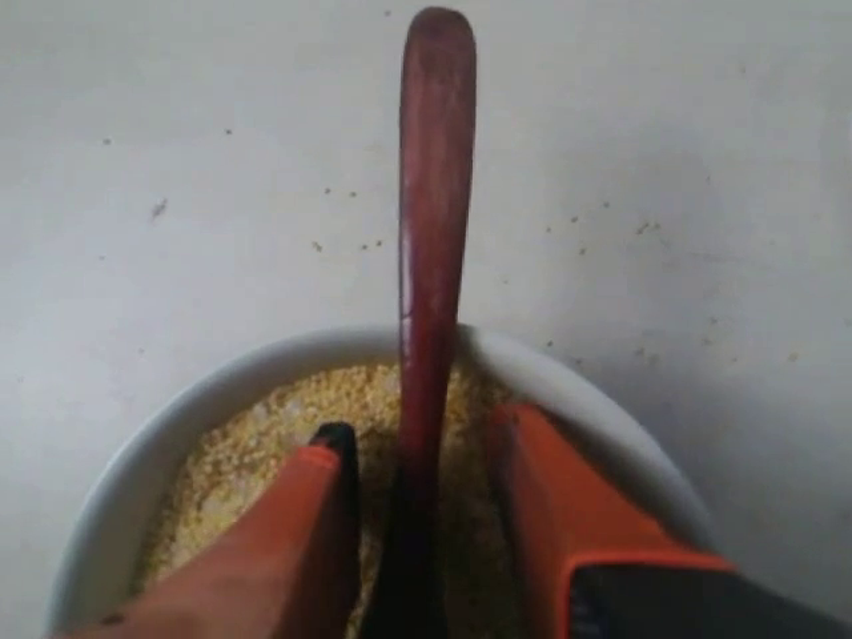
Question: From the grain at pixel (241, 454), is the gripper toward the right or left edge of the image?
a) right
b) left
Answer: a) right

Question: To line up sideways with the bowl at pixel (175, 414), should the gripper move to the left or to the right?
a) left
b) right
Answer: a) left

